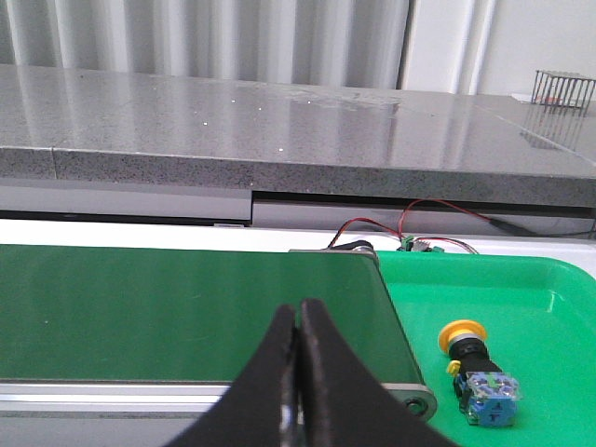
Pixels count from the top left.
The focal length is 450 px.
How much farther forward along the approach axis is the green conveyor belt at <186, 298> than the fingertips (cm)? 17.4 cm
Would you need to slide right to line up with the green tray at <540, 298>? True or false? true
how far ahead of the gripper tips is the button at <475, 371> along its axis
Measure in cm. 15.7 cm
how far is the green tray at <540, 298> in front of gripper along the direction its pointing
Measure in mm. 279 mm
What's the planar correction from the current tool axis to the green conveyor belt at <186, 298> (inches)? left by 3.0 in / down by 3.6 in
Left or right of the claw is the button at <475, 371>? right
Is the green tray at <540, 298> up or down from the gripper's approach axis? down
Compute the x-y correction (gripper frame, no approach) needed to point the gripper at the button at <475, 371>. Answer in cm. right by 12.1 cm / down by 14.1 cm
